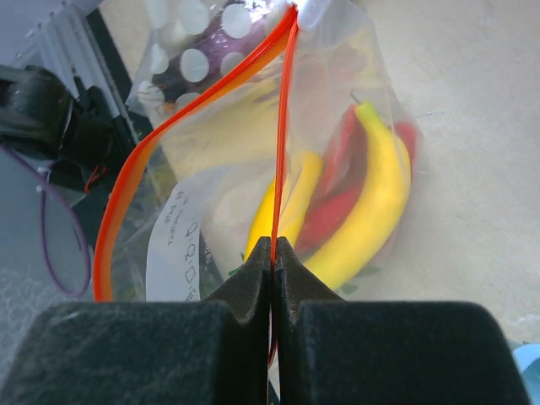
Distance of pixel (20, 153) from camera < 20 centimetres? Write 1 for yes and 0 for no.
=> 0
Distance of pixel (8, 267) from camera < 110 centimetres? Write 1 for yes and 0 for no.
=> 1
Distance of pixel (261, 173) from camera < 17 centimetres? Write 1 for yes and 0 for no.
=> 0
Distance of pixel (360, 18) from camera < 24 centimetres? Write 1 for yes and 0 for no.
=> 0
